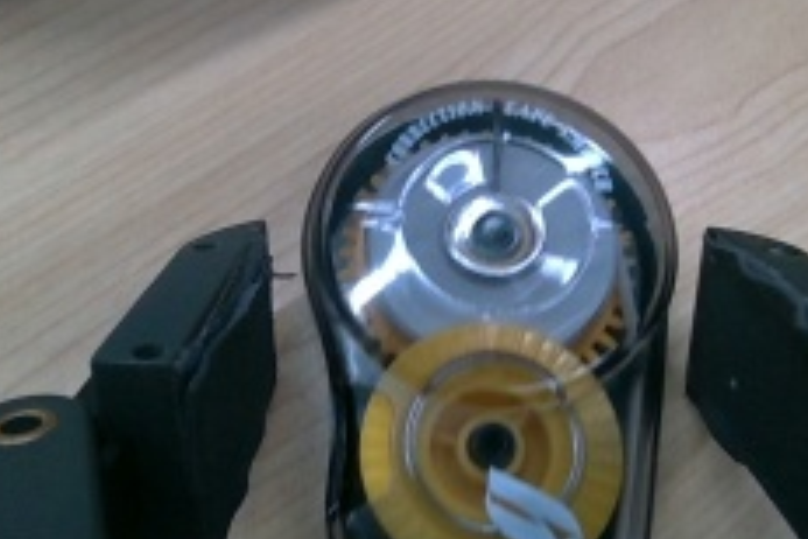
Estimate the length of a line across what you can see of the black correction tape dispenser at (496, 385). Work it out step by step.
True size ≈ 3.8 cm
Edge pixels: (334, 385), (659, 385)
Apparent size = 659 - 334 = 325 px
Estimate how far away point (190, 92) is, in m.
0.127
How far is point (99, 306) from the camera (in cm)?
11.1
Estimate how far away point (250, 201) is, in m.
0.119
